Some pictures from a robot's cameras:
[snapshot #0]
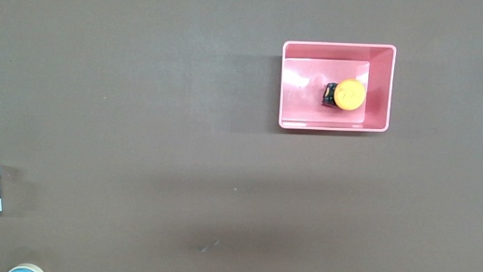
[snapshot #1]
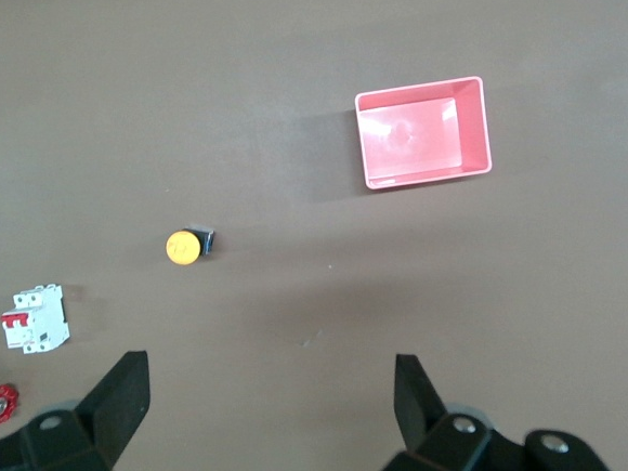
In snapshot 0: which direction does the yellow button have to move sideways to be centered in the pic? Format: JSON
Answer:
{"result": "left"}
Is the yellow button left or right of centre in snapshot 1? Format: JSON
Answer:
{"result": "left"}
